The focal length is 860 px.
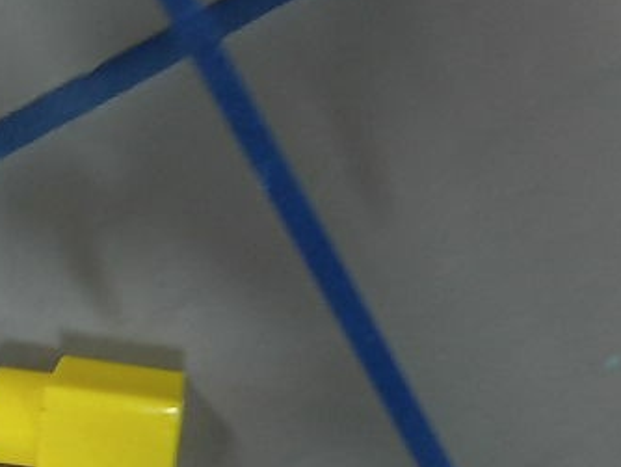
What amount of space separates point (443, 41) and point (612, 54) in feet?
0.167

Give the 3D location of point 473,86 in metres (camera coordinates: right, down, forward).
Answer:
(0.047, -0.043, 0.257)

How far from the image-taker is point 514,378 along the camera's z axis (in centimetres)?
27.0

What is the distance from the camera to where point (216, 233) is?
25.3 centimetres

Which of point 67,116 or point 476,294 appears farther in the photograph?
point 476,294

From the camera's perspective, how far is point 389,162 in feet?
0.842

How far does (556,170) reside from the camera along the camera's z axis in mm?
264

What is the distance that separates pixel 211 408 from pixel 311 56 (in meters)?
0.108

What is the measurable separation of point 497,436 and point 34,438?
14.0 centimetres

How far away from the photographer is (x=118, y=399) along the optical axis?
22.2cm

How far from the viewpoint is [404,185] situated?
0.847ft

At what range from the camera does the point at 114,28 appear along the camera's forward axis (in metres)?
0.242

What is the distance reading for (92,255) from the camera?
0.816ft

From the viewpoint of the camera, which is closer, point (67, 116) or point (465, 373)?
point (67, 116)

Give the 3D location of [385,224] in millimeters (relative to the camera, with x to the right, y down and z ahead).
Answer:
(22, -3, 259)

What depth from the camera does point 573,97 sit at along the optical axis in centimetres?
26.2

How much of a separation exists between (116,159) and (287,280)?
6.1cm

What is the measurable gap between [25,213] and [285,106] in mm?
81

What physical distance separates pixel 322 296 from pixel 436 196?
0.147 ft

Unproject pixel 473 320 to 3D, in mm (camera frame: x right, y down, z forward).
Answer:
(49, 27, 266)
